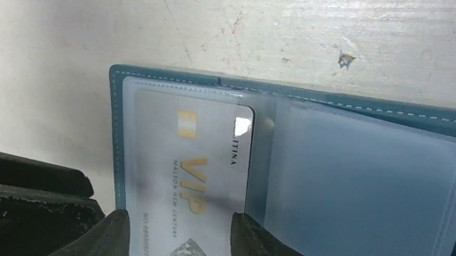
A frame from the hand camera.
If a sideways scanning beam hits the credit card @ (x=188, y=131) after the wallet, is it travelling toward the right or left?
Left.
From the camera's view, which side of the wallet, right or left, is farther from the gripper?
Right.
